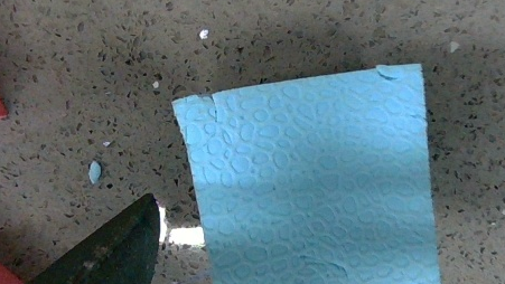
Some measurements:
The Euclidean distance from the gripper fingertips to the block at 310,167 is 0.5 in.
